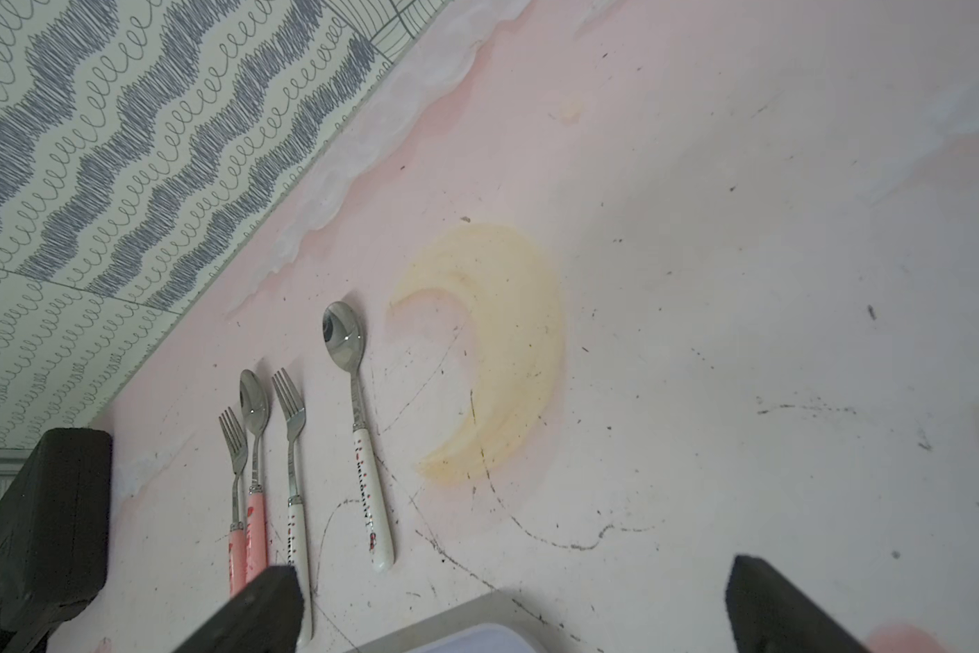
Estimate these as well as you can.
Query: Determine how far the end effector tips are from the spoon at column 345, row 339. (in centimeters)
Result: 27.3 cm
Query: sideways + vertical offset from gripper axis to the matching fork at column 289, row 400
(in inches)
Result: 7.1 in left and 5.3 in down
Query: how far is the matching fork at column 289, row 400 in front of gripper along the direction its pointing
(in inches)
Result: 9.8 in
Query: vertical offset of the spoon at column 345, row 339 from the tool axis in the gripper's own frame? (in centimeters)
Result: 7.4 cm down
